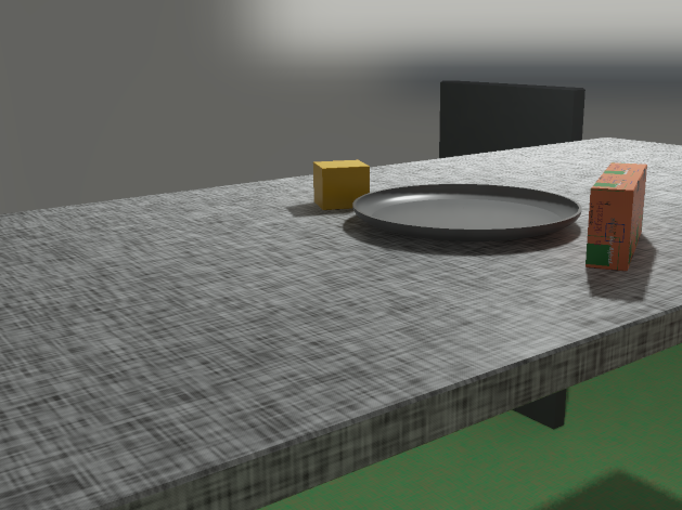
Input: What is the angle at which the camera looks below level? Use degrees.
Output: 15
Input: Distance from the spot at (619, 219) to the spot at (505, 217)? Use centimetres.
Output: 19.3
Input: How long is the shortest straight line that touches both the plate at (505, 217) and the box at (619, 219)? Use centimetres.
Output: 2.3
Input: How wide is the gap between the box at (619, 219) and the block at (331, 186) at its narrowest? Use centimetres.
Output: 25.7
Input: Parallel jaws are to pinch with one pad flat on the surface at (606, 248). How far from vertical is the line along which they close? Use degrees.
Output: 90
